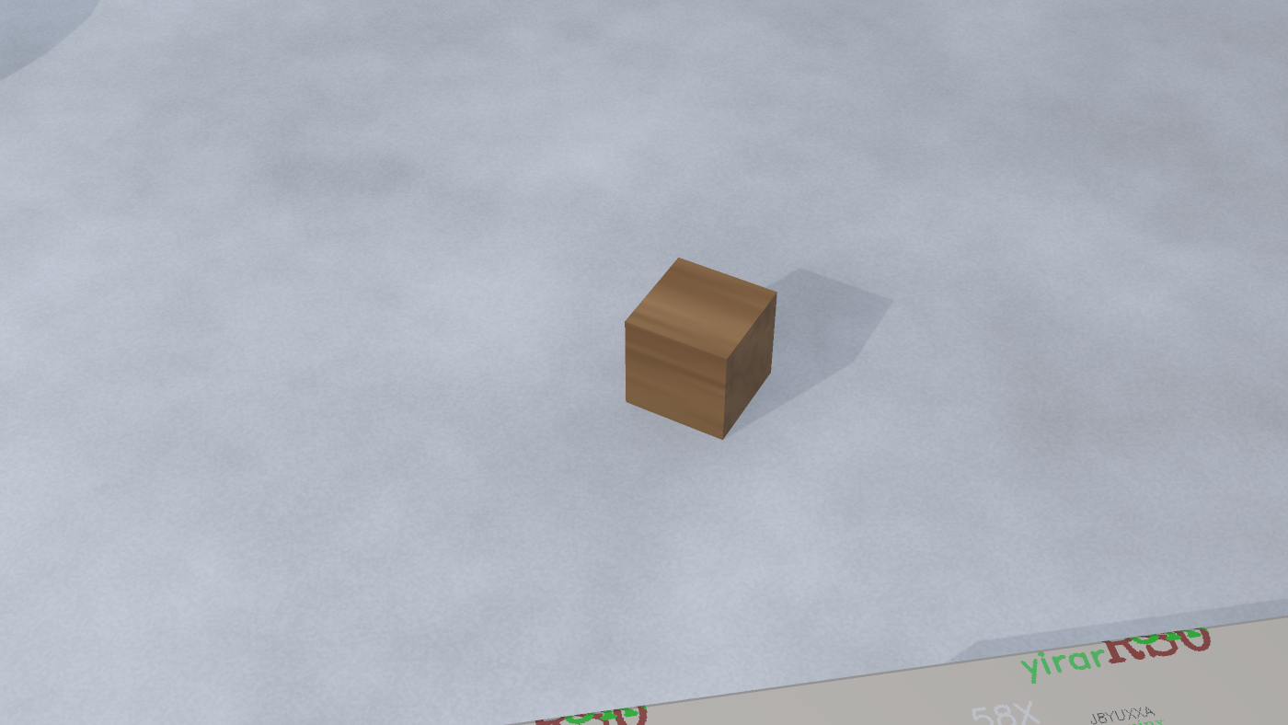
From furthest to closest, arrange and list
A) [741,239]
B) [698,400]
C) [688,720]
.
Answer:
[741,239], [698,400], [688,720]

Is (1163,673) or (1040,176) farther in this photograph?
(1040,176)

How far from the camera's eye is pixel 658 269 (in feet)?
1.131

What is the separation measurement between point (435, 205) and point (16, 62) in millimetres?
131

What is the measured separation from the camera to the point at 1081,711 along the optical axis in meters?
0.156

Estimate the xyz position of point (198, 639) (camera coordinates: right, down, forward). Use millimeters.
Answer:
(-78, 49, 272)

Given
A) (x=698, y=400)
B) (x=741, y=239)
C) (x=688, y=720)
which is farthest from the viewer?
(x=741, y=239)

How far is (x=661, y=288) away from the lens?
1.004 feet

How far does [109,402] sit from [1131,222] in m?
0.229

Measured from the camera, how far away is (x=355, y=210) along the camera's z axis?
1.181 feet

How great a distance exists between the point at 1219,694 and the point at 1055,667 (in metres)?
0.016

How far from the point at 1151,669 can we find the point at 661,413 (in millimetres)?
160

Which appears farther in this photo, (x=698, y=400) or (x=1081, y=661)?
(x=698, y=400)

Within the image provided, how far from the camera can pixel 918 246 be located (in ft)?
1.150

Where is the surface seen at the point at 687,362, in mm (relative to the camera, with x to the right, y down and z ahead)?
(8, 0, 297)

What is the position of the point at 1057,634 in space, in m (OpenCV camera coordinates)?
(0.073, 0.048, 0.272)

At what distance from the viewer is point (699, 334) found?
0.296 m

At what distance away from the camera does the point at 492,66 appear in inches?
15.91

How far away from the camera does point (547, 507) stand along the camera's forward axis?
29.4 cm

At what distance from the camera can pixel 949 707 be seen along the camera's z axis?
157mm

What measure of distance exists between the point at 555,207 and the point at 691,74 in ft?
0.213

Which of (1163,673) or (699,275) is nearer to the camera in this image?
(1163,673)
